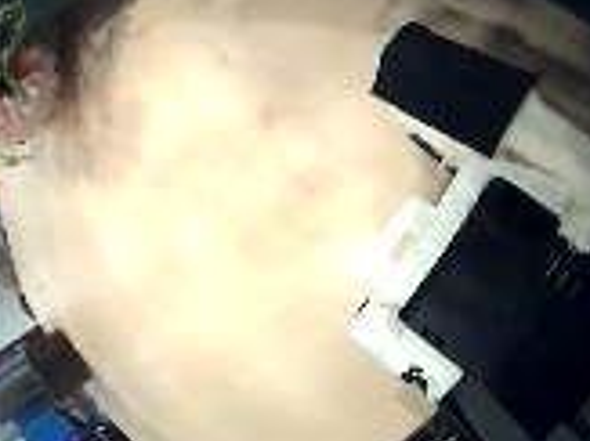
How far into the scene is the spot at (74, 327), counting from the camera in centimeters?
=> 30.2 cm
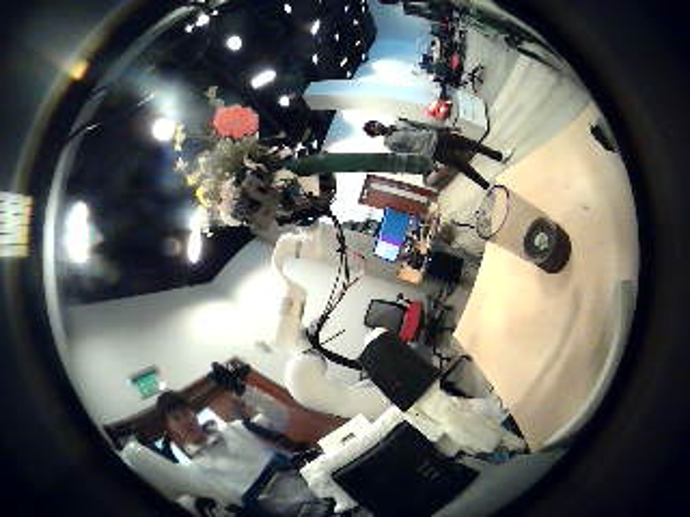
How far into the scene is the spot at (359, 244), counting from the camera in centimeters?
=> 259.2 cm
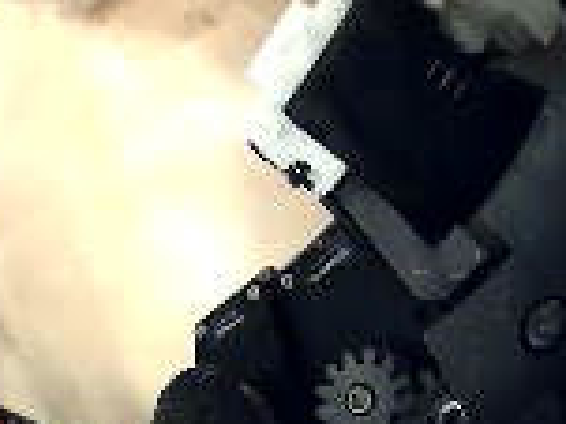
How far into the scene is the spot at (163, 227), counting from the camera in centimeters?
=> 19.5 cm
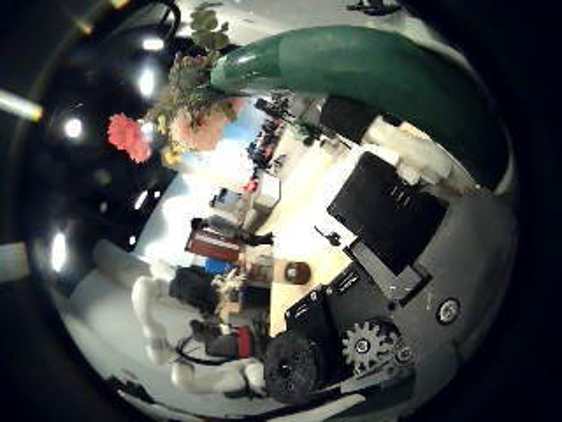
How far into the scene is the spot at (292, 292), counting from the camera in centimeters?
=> 66.9 cm
